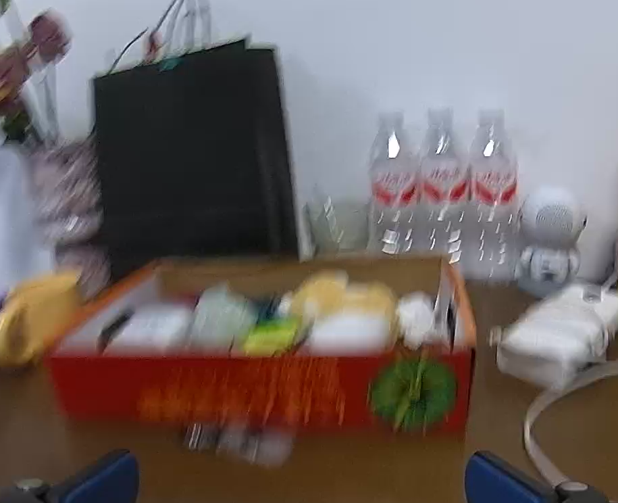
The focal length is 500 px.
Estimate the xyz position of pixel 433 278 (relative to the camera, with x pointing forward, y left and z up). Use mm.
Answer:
(514, -130, -27)

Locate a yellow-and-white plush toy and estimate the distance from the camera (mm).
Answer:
(344, 301), 429 mm

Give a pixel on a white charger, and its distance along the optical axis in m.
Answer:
(560,332), 0.388 m

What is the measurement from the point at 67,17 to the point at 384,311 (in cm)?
72.0

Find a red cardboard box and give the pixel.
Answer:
(263, 389)

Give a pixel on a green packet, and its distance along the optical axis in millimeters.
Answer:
[273, 335], 453 millimeters

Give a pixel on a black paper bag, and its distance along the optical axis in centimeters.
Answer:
(192, 153), 61.1 centimeters

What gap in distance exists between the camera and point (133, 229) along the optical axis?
65.8 centimetres

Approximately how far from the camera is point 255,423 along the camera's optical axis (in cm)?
33.4

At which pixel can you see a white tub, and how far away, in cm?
(151, 328), 44.7 cm

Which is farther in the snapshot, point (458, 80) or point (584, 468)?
point (458, 80)

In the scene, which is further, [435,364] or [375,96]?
[375,96]

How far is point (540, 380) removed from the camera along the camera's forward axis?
37.2cm

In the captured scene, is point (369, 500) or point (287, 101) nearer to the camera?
point (369, 500)

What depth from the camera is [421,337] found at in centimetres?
45.0

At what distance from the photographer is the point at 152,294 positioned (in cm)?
55.2

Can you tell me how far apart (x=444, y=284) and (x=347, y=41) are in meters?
0.358

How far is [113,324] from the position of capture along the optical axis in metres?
0.467

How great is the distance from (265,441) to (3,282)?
840 mm

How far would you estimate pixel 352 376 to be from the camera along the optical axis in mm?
309

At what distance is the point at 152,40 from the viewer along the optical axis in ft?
2.062

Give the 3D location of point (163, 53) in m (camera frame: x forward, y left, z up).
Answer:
(0.648, 0.200, 0.284)

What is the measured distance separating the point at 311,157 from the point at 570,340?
1.407 feet
